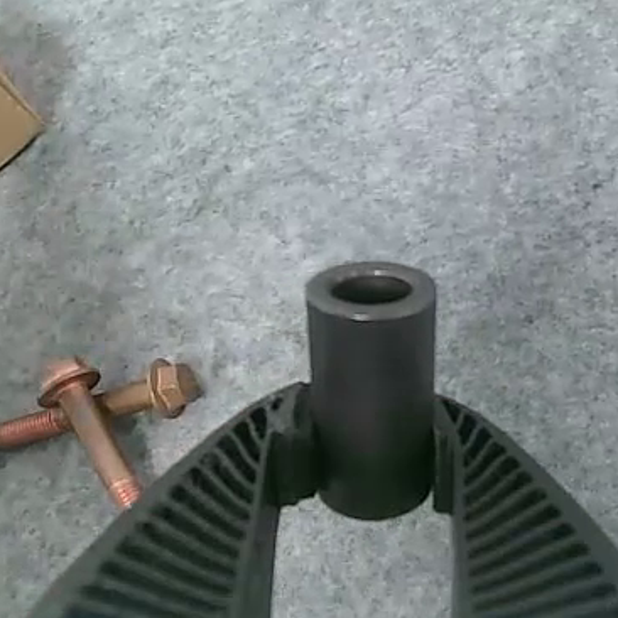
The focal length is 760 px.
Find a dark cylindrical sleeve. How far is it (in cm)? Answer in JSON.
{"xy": [370, 363], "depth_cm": 11.1}
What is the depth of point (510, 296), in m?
0.260
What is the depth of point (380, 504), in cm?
12.3
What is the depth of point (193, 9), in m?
0.356
